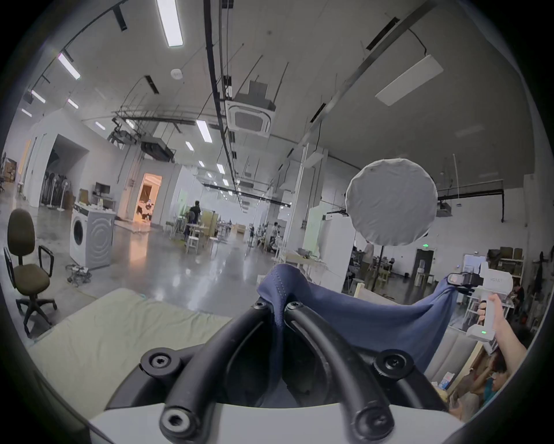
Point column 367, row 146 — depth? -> About 5.16 m
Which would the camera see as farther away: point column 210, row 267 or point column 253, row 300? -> Point column 210, row 267
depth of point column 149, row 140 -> About 4.56 m
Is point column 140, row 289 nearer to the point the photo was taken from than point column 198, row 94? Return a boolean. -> True
